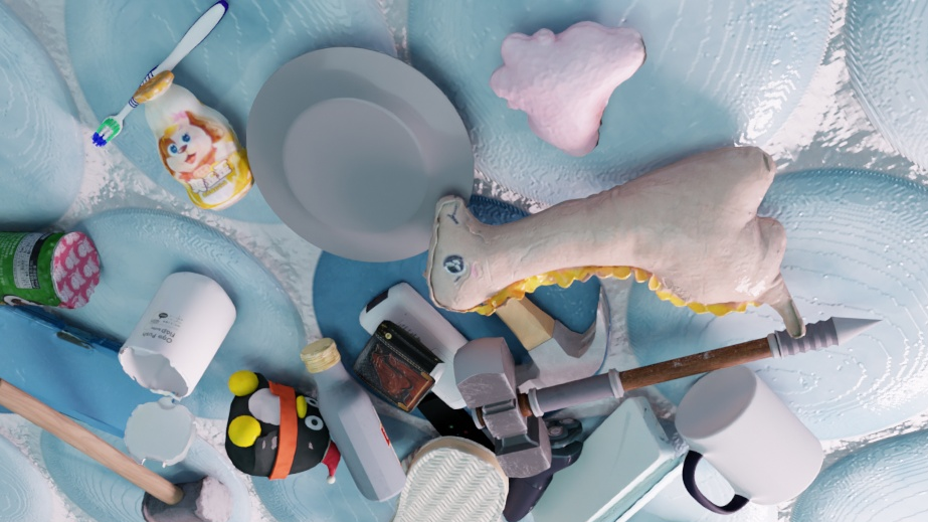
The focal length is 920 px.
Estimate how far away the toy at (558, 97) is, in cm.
63.1
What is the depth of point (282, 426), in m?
0.88
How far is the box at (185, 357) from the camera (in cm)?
85.6
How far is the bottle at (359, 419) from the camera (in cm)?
89.1
